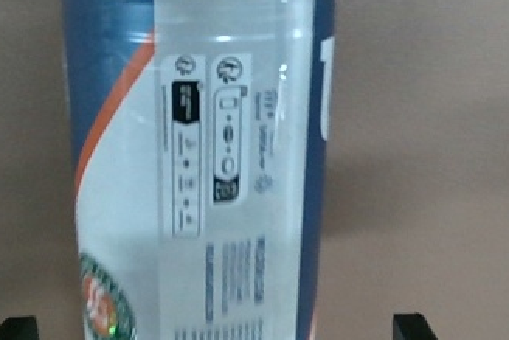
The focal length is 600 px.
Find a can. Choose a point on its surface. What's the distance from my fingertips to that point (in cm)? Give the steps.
Where the fingertips would meet: pixel (216, 325), depth: about 16.4 cm
Can: pixel (199, 42), depth: about 13.7 cm
Forward = object depth - fingertip depth = 13.7 - 16.4 = -2.7 cm
Right of the fingertips: about -0.2 cm
Down from the fingertips: about -7.4 cm
Distance = sqrt(forward^2 + right^2 + down^2) = sqrt((-2.7)^2 + (-0.2)^2 + (-7.4)^2) = 7.9 cm
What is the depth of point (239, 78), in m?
0.141
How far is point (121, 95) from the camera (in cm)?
14.1
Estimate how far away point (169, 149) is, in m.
0.143
